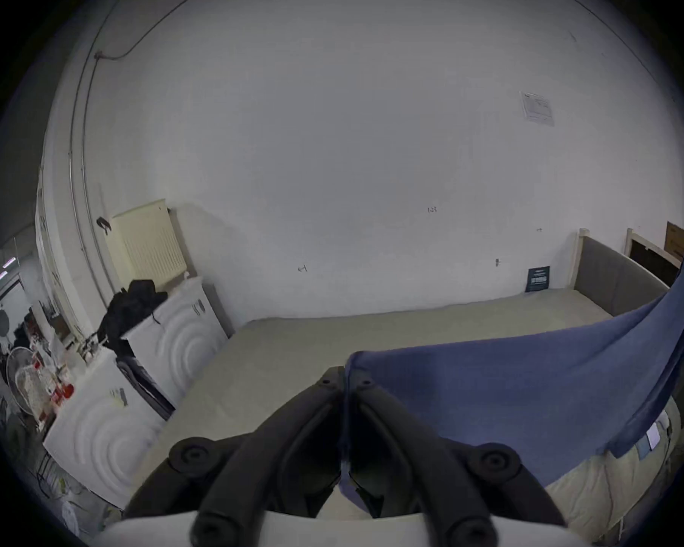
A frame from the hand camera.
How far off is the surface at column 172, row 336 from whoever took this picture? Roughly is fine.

78 centimeters

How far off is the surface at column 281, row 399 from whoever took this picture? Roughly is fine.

63 centimeters

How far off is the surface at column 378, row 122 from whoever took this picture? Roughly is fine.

73 centimeters

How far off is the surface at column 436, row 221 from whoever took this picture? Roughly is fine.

86 centimeters

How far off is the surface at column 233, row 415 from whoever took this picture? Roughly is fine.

57 centimeters

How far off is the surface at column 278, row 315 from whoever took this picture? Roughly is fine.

119 centimeters

